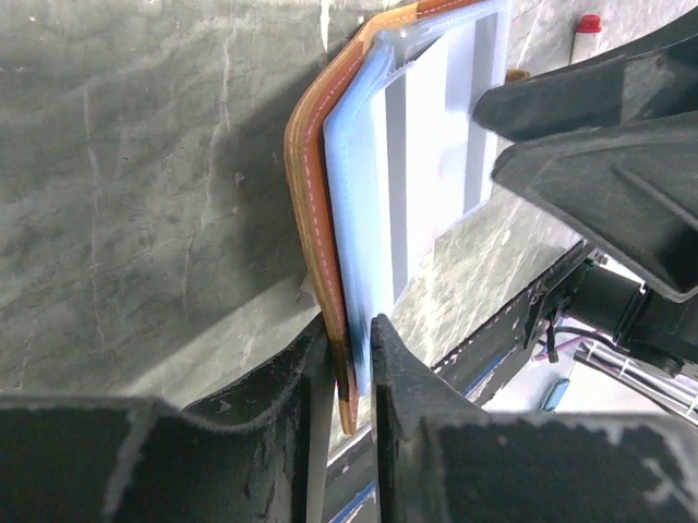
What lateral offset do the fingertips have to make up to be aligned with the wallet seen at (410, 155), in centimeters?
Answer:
Right: 1.9 centimeters.
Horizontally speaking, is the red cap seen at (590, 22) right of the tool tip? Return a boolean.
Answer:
True
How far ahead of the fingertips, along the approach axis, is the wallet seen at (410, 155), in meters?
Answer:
0.053 meters.
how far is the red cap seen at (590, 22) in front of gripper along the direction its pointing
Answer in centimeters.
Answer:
18.7 centimeters.
